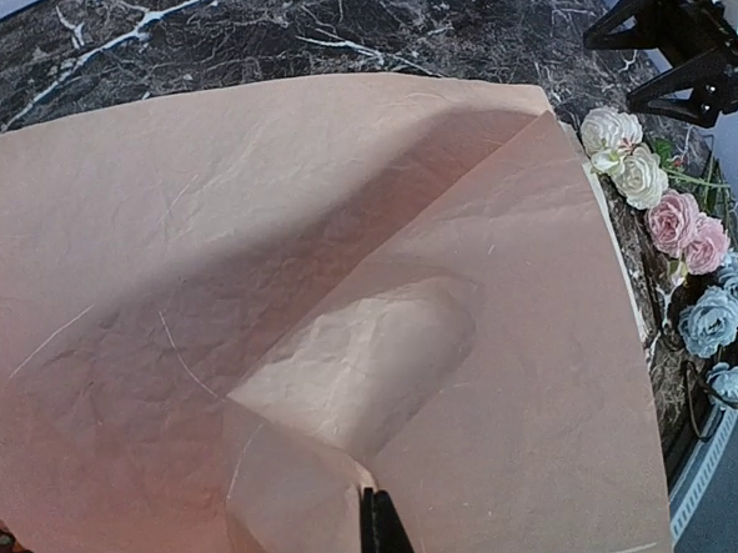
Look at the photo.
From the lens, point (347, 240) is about thirty centimetres away.
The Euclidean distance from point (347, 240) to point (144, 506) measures twenty-two centimetres.
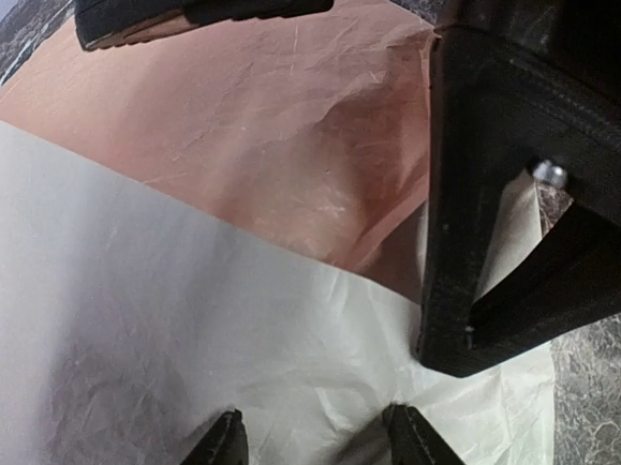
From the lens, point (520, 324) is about seven centimetres away.
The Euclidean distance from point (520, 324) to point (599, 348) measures six centimetres.
